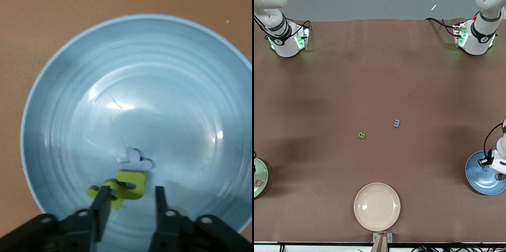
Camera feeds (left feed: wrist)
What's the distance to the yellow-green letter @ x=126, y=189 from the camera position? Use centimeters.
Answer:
17.4 centimeters
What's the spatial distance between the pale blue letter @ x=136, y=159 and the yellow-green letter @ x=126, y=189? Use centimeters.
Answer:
2.7 centimeters
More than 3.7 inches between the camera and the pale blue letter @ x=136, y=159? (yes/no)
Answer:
Yes
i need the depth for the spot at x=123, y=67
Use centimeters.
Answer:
17.4 centimeters
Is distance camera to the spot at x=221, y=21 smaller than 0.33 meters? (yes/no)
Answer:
Yes
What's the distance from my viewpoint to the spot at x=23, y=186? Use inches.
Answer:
7.9 inches
